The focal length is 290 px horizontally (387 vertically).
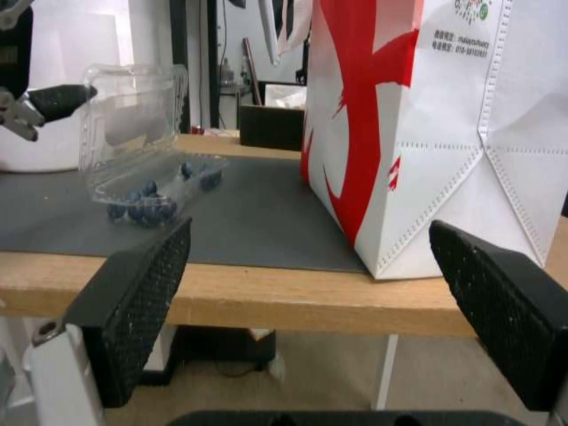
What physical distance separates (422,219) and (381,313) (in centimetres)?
7.3

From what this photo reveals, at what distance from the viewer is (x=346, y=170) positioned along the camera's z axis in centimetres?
30.6

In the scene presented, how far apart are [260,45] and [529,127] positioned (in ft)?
8.756

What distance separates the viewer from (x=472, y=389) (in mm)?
1199

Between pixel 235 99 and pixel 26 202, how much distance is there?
1.642 m

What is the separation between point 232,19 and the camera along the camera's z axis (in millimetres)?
2590

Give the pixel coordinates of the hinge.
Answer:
(134, 157)

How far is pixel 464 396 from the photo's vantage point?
1.174 metres

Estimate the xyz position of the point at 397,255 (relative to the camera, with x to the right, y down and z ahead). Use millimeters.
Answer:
(102, 28, 259)

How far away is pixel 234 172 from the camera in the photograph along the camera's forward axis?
1.781 ft

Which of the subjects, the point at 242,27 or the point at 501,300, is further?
the point at 242,27

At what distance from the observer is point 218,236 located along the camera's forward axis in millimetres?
330

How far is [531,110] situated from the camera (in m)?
0.252

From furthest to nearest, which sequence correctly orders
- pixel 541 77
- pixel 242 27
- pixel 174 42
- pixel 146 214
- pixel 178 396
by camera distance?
pixel 242 27 → pixel 178 396 → pixel 174 42 → pixel 146 214 → pixel 541 77

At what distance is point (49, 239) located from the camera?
0.304 m

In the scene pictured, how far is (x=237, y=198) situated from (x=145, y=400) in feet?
3.105

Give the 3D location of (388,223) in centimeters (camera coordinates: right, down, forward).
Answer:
(9.0, 0.6, 24.9)

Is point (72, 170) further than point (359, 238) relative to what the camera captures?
Yes
